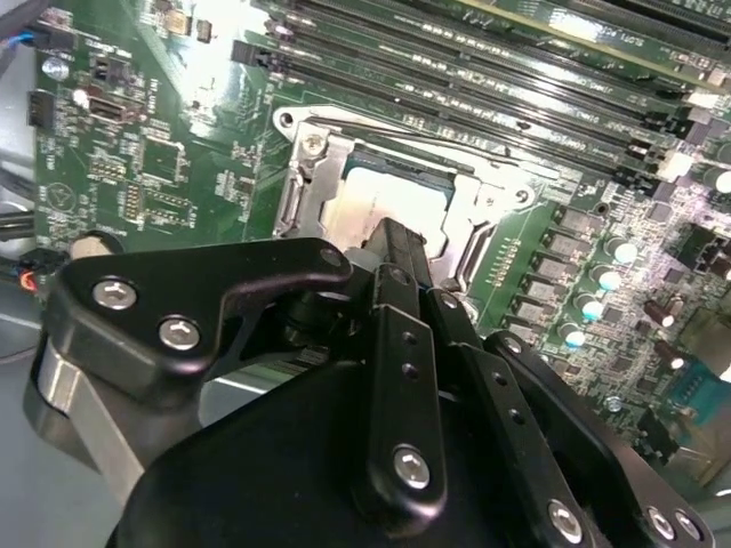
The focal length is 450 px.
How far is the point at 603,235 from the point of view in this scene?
0.182 metres

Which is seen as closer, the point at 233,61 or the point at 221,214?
the point at 233,61

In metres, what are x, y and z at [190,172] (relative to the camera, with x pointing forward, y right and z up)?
(0.182, -0.070, 0.040)

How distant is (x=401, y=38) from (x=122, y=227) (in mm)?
138

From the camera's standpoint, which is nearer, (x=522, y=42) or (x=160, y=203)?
(x=522, y=42)

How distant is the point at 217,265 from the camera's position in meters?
0.088

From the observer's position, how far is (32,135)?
0.194 metres

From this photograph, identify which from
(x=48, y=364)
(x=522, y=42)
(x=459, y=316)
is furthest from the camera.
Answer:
(x=522, y=42)

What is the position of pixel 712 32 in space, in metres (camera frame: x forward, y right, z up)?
(0.145, 0.113, 0.078)

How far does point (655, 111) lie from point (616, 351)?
0.103 meters

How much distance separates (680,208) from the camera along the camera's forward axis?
6.90 inches

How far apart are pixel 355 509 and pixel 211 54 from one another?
161 mm

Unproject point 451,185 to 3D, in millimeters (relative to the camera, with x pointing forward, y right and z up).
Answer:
(172, 33, 33)

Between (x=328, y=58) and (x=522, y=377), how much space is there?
125 millimetres

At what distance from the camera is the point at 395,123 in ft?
0.550

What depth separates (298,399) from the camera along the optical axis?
0.247ft

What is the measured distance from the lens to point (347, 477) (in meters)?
0.065

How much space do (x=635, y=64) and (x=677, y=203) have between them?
0.057 meters

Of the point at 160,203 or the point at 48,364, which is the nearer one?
the point at 48,364

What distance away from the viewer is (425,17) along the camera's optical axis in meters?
0.153

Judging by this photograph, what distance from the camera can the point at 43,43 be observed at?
15.6 centimetres

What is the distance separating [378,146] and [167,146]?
3.31 inches

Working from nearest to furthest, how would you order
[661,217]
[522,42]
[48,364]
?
[48,364]
[522,42]
[661,217]
